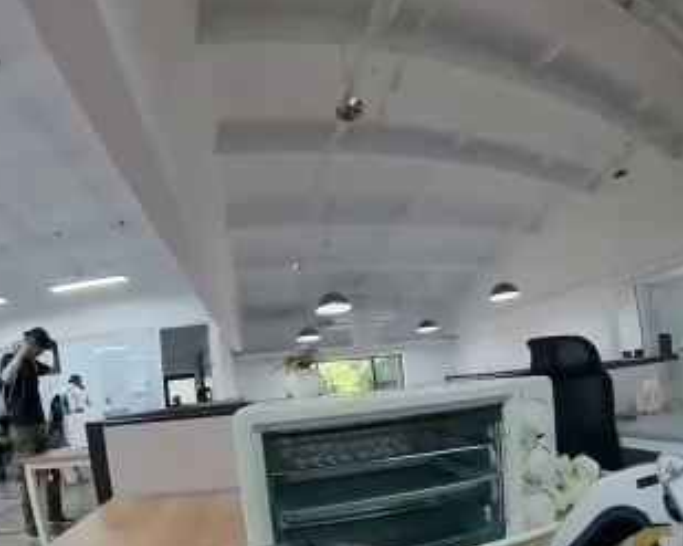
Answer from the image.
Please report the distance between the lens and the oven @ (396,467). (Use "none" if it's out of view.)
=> 1.2 ft
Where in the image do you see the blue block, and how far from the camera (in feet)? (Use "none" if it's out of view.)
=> none
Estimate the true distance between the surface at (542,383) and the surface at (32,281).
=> 22.1 ft
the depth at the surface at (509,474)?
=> 1.2 ft
